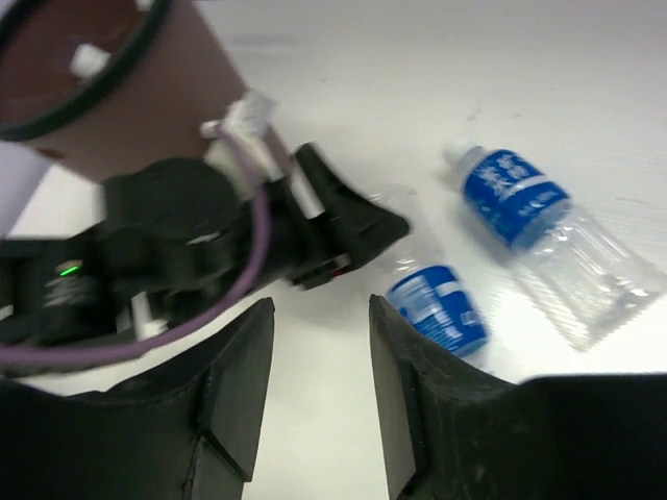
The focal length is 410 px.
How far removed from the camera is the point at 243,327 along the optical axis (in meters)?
0.110

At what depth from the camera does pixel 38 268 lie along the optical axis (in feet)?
0.760

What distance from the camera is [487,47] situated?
0.465 m

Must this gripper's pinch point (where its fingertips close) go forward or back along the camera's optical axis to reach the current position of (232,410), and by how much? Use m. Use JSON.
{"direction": "back", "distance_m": 0.060}

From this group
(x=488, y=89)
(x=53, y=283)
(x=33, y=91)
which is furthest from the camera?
(x=488, y=89)

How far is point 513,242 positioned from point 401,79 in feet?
0.865

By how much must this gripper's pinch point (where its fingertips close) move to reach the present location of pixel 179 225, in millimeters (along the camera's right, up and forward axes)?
(-70, 32, 49)

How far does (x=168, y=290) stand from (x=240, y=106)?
0.486 feet

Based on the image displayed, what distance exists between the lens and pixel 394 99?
1.583 feet

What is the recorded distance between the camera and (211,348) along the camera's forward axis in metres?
0.097

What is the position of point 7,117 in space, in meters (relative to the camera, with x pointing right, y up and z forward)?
(-0.256, 0.106, 0.318)

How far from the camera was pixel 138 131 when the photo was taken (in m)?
0.295

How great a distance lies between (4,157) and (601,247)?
0.817m

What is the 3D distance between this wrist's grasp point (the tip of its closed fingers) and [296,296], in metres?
0.284

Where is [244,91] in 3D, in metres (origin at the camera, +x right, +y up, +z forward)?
(-0.081, 0.144, 0.365)

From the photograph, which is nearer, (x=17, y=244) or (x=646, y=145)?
(x=17, y=244)

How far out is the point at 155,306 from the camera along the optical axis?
0.258 metres

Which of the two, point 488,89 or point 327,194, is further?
point 488,89

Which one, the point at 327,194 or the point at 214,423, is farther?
the point at 327,194

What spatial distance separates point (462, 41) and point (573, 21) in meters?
0.116

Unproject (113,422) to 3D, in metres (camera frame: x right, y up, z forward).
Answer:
(-0.025, -0.019, 0.045)

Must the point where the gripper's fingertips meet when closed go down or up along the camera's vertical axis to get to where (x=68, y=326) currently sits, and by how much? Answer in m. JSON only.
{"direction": "down", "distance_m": 0.021}

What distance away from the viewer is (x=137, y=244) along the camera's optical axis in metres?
0.204

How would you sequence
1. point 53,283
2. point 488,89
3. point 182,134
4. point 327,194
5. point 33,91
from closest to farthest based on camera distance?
point 53,283, point 327,194, point 182,134, point 33,91, point 488,89

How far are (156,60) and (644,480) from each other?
1.035ft

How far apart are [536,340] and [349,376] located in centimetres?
16.4

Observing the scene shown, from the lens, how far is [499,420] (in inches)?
1.59
